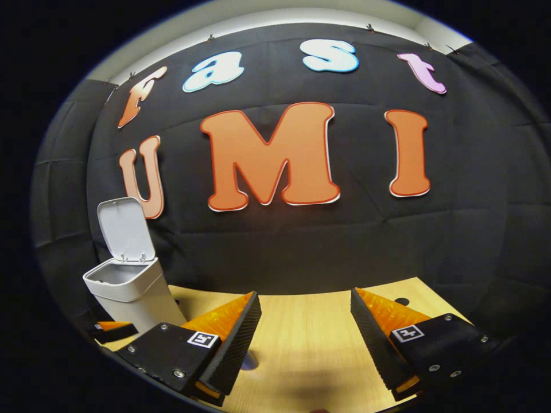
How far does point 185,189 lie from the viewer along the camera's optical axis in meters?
0.543

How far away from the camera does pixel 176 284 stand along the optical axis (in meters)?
0.670

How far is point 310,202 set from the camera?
496 mm

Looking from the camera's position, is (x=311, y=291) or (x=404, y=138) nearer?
(x=404, y=138)

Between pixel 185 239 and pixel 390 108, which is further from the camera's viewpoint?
pixel 185 239

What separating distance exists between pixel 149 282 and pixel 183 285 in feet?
1.284

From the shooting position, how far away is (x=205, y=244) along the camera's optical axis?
22.87 inches

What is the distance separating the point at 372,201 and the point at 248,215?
14.27 inches

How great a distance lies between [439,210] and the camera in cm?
43.7

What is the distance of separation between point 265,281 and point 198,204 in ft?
1.201

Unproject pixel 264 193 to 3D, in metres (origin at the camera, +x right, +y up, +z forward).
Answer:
(-0.031, 0.042, 0.507)

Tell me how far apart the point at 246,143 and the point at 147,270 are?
457 millimetres

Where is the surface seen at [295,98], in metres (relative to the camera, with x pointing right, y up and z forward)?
(0.046, 0.350, 0.440)

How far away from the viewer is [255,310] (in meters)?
0.124

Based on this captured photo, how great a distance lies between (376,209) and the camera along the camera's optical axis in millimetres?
475

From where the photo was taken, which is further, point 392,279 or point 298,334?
point 392,279

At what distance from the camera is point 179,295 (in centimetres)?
63.8

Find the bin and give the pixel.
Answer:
(131, 290)
